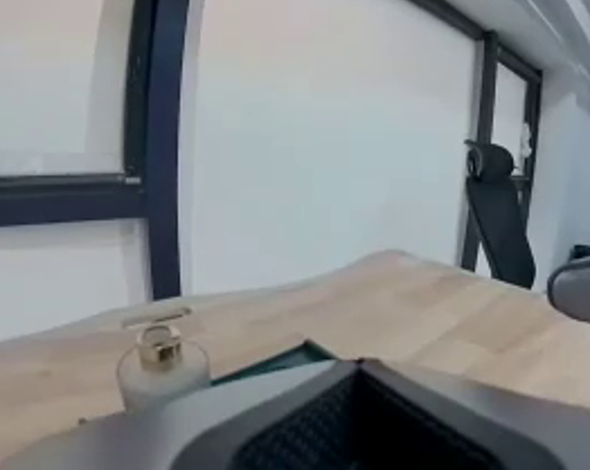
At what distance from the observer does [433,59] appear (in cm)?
131.2

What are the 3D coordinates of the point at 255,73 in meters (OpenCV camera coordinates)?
(-0.121, -0.457, 0.906)

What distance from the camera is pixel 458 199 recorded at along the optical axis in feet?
5.491

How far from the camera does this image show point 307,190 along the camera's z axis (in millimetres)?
1108

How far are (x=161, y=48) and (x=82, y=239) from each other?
0.472 meters

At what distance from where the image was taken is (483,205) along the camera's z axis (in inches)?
39.94

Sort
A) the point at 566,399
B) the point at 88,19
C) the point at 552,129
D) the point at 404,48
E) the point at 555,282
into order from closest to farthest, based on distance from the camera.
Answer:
1. the point at 555,282
2. the point at 566,399
3. the point at 88,19
4. the point at 404,48
5. the point at 552,129

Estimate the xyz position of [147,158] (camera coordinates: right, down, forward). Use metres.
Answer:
(-0.336, -0.167, 0.740)

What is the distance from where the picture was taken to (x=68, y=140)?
702 millimetres

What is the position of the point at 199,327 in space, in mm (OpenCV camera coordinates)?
(-152, 146, 534)

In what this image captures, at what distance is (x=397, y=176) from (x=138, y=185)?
98.4 cm

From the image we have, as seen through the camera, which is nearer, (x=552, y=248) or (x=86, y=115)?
(x=86, y=115)

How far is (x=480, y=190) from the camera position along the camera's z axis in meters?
1.037

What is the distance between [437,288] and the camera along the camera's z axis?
0.686 meters

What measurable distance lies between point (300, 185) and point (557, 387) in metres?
0.883

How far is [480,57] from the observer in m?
1.481

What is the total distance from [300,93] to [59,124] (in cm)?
66.6

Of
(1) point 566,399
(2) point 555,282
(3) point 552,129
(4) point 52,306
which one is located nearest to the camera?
(2) point 555,282

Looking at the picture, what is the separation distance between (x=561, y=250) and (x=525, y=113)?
1.152 meters

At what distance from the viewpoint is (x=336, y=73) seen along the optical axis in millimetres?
1054

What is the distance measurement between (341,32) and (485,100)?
989mm

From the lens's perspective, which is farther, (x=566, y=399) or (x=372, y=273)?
(x=372, y=273)

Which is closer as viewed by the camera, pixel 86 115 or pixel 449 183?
pixel 86 115
